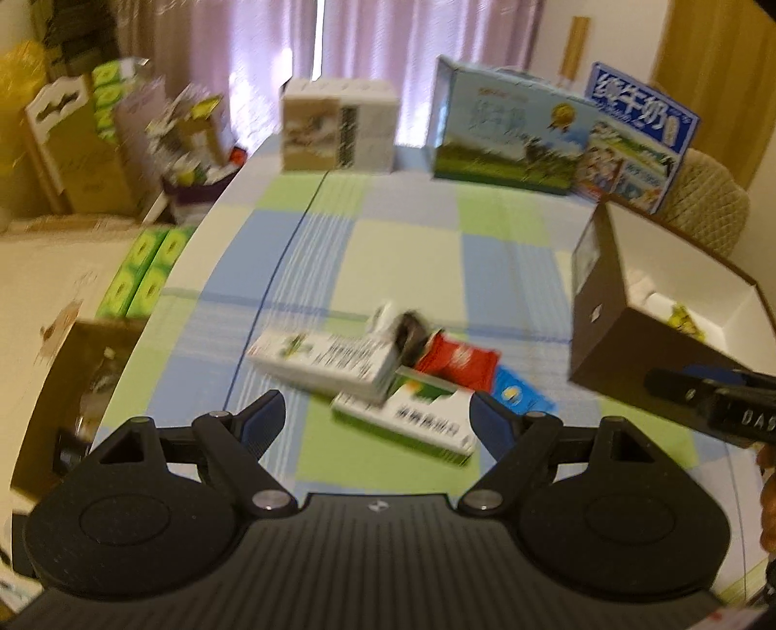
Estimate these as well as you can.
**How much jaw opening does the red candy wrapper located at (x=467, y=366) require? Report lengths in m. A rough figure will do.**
0.04 m

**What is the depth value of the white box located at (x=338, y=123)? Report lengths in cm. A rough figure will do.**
50 cm

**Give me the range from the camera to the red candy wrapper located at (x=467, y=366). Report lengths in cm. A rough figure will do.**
30 cm

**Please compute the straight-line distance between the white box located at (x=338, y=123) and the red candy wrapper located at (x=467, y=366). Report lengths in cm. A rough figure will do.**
41 cm

